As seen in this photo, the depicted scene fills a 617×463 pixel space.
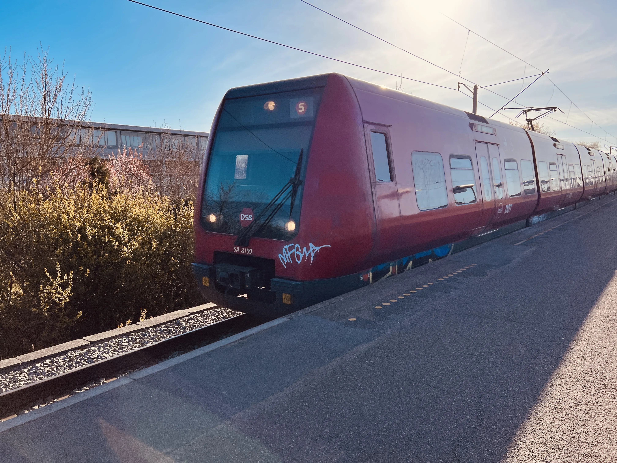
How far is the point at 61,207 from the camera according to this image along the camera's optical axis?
6645 millimetres

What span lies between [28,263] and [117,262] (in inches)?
45.8

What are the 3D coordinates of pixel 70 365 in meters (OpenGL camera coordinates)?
(-2.26, -1.27, -4.18)

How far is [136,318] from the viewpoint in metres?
7.23

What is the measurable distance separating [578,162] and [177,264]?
17.9 metres

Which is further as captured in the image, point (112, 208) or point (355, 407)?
point (112, 208)

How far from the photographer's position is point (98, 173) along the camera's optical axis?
15.6 m

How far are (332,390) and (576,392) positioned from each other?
173 cm

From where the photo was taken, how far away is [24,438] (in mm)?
2580

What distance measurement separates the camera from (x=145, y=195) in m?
9.07

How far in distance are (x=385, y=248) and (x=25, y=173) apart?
815cm

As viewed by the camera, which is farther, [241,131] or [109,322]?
[109,322]

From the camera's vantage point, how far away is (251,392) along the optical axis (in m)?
3.13

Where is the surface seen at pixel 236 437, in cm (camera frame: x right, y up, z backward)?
(-42, -121, -259)

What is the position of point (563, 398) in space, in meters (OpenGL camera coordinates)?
(1.75, -1.15, -3.02)

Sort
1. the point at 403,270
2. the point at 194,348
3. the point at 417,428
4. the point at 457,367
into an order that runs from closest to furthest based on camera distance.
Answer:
the point at 417,428 → the point at 457,367 → the point at 194,348 → the point at 403,270

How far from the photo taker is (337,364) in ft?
11.6

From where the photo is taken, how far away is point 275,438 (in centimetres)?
258

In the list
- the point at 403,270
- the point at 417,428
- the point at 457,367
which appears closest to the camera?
the point at 417,428

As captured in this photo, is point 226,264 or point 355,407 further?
point 226,264

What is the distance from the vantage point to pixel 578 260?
7598mm

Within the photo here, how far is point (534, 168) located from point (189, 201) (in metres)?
9.30

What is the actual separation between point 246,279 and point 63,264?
314cm
